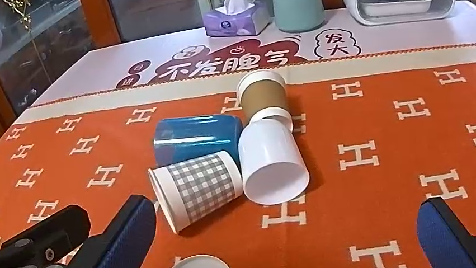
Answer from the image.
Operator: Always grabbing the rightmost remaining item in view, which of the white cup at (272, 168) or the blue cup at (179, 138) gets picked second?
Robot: the blue cup
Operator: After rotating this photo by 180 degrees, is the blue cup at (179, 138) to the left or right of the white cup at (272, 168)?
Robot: right
